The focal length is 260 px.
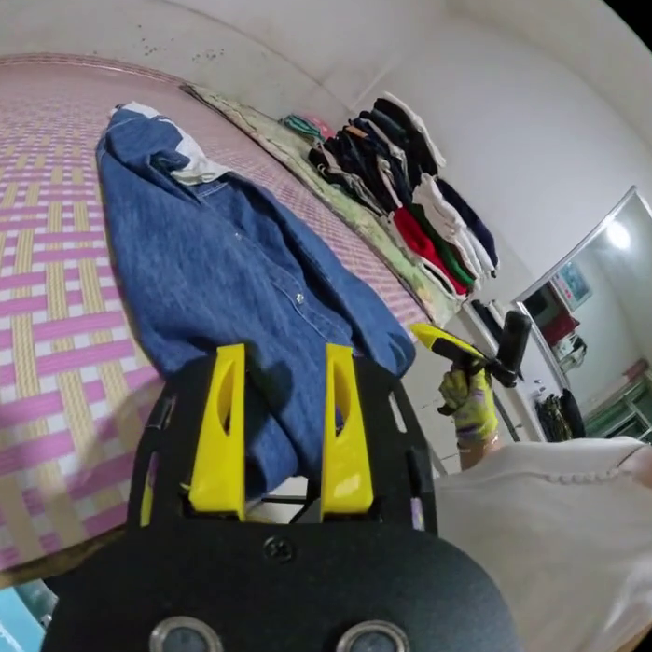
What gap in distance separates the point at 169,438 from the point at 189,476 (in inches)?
0.63

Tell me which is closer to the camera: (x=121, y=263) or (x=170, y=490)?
(x=170, y=490)

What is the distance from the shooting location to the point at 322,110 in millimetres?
1863

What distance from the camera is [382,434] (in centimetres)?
8.1

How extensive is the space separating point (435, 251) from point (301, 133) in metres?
1.58

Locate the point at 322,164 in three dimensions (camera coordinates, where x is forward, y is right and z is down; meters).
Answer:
(0.917, -0.001, -0.617)

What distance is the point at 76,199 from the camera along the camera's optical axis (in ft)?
0.63

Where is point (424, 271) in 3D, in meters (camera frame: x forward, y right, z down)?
(0.824, 0.320, -0.176)

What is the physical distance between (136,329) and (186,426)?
0.13 m

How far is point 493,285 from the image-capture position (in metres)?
1.70

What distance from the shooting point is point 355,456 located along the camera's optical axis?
72 mm

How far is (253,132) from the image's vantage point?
3.098 feet

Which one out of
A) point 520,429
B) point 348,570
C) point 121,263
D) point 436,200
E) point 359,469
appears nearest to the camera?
point 348,570

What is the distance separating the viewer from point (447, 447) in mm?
1650

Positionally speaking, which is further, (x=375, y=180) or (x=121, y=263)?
(x=375, y=180)

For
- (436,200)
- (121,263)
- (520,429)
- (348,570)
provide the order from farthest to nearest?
(520,429) > (436,200) > (121,263) > (348,570)

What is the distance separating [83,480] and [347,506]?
136 millimetres

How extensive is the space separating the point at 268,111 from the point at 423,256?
5.871ft

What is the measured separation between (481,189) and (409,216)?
1322mm

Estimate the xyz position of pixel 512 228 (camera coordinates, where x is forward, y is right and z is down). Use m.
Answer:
(1.553, 1.320, -0.694)

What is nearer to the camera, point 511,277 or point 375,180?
point 375,180

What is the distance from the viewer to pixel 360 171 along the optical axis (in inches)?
35.67

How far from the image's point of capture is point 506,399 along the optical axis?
1393mm
